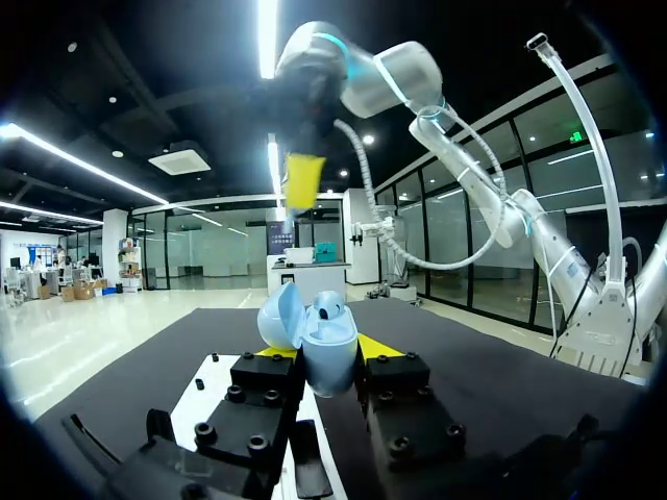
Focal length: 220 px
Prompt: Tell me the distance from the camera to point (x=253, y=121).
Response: Approx. 2.42m.

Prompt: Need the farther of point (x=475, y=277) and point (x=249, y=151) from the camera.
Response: Point (x=249, y=151).

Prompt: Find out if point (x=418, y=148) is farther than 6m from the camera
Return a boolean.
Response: False

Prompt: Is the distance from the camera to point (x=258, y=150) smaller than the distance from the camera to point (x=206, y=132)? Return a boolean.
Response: False

